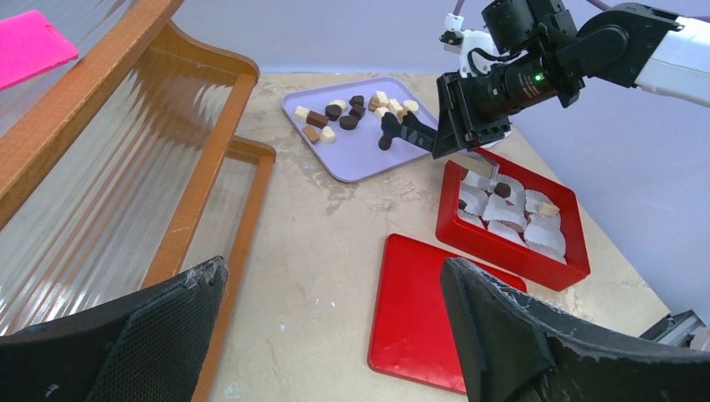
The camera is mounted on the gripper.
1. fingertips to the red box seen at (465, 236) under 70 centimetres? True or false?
true
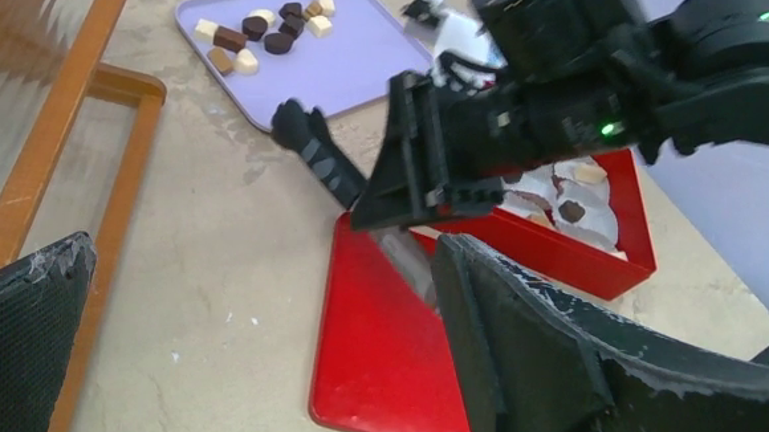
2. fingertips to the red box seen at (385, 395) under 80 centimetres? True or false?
true
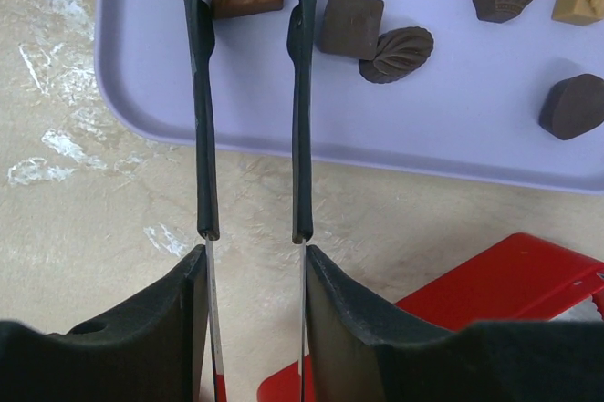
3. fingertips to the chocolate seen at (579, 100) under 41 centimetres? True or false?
true
